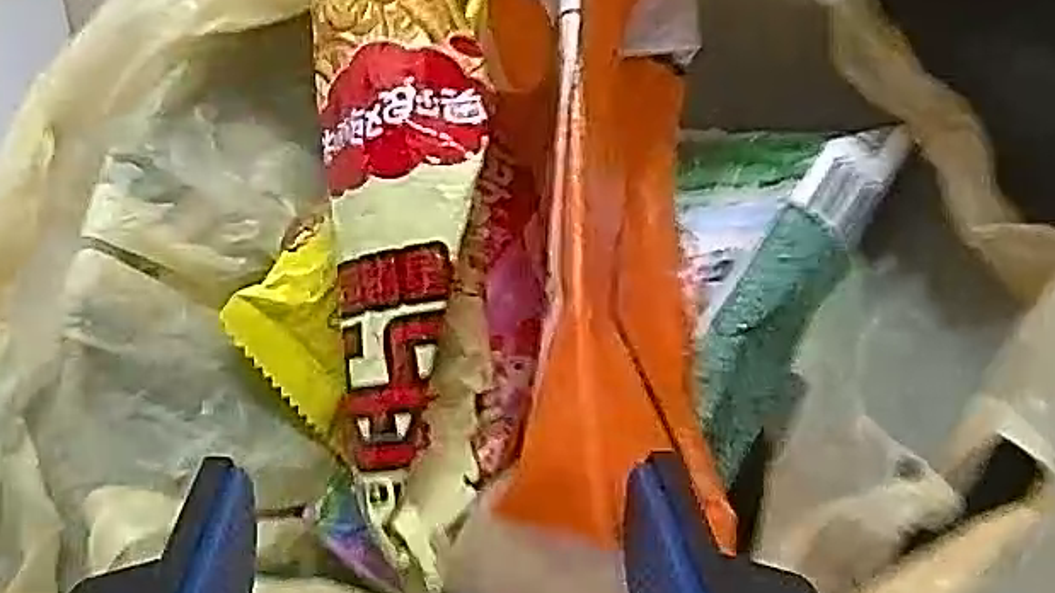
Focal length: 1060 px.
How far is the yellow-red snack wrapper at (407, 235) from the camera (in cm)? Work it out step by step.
True size: about 2.6 cm
Edges: (331, 240), (469, 232)
Size in pixels = sqrt((469 - 331)^2 + (240 - 232)^2) = 138 px
Distance from the camera = focal length * true size / size in pixels = 1060 * 2.6 / 138 = 20.0 cm
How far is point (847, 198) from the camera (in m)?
0.247
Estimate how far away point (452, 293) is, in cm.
18.0
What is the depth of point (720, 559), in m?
0.096
